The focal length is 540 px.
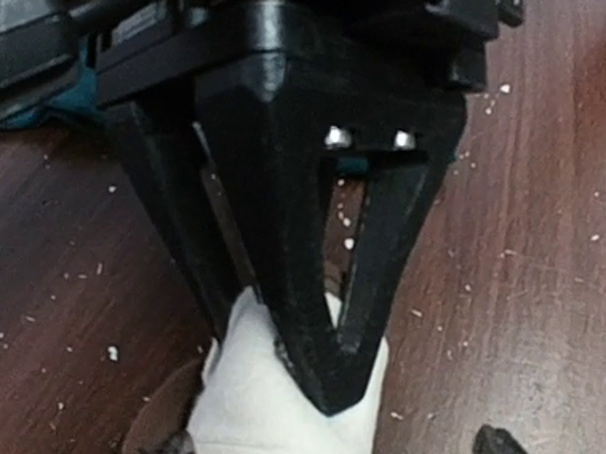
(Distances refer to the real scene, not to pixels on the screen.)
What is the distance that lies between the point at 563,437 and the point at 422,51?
0.119 meters

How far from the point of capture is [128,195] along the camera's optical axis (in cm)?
20.1

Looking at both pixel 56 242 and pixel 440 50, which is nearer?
pixel 440 50

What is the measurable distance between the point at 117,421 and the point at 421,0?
135mm

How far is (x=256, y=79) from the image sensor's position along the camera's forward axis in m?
0.083

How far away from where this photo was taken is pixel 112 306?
0.555ft

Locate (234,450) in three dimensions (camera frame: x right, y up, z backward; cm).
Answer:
(-1.4, -4.6, -10.3)

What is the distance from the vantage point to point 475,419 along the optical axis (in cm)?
14.6

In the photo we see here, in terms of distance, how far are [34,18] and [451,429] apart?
0.142 meters

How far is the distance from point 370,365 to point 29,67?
9.4 centimetres

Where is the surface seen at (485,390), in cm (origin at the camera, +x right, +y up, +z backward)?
(5.4, -5.0, -15.2)

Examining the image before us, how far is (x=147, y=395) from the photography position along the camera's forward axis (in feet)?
0.492

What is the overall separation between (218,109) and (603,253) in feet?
0.538

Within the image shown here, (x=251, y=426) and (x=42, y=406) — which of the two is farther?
(x=42, y=406)

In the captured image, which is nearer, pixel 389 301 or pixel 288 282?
pixel 288 282

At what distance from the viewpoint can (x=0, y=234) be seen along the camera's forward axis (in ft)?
0.611

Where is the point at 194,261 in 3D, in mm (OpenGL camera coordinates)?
(-25, -8, -123)

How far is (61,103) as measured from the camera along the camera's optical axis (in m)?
0.211

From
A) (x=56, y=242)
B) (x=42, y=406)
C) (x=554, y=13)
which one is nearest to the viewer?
(x=42, y=406)

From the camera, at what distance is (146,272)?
0.585 ft

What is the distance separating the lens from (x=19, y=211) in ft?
0.637

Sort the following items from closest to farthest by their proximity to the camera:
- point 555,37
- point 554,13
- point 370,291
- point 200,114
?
point 200,114 < point 370,291 < point 555,37 < point 554,13
